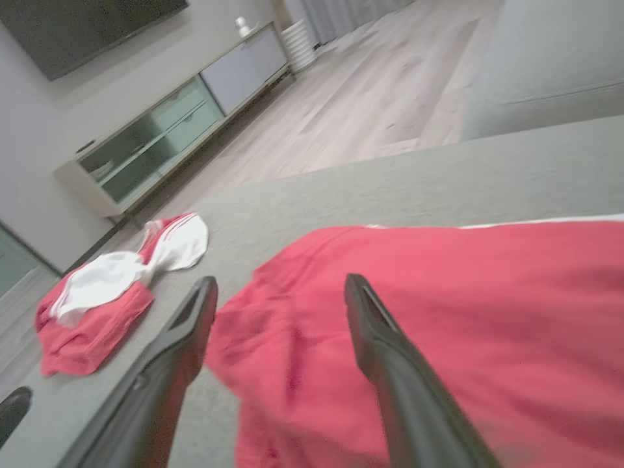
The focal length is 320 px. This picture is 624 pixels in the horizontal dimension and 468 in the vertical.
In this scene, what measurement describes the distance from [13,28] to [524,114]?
2.278 meters

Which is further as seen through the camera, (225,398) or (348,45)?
(348,45)

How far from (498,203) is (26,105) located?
2.282m

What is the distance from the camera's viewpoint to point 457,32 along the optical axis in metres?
1.809

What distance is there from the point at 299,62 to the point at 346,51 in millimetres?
458

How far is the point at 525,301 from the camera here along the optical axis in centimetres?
11.5

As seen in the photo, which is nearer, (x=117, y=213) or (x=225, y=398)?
(x=225, y=398)

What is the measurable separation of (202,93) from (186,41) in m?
0.603

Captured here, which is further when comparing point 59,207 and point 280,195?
point 59,207

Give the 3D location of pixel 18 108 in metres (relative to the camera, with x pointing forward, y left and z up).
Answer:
(1.578, 1.579, 0.690)

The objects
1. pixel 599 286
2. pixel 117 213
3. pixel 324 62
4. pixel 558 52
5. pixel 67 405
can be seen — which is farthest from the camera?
pixel 324 62

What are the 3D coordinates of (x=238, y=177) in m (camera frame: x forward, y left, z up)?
(1.694, 0.388, 0.297)

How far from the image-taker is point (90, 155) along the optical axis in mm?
1647

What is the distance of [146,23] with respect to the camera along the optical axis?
205.0 centimetres

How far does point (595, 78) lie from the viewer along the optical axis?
356 mm

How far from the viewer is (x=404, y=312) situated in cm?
13.2

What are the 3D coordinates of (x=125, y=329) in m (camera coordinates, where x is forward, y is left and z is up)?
(0.283, 0.179, -0.091)

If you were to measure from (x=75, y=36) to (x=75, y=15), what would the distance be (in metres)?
0.114

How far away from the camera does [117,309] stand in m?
0.290

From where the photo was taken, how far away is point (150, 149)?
6.208 feet

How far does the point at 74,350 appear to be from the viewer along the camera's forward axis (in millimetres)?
285

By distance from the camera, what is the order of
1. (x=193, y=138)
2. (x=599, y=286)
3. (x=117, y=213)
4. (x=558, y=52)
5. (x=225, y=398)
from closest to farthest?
(x=599, y=286) < (x=225, y=398) < (x=558, y=52) < (x=117, y=213) < (x=193, y=138)

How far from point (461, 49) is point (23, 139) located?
7.493 feet
